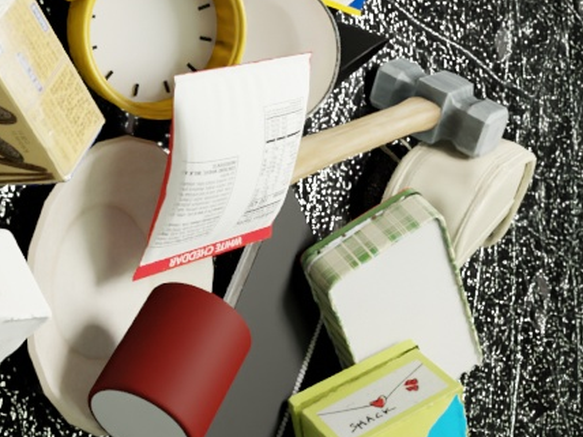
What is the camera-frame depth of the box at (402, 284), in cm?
102.6
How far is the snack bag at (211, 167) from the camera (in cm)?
82.1
